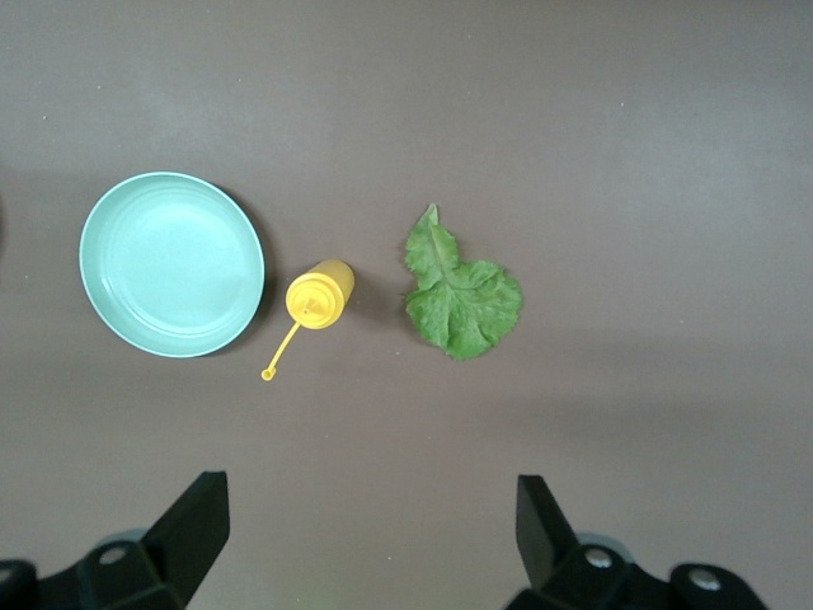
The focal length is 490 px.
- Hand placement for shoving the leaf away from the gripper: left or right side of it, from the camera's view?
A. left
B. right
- A. left
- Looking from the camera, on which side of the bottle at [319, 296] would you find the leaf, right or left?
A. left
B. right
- B. right
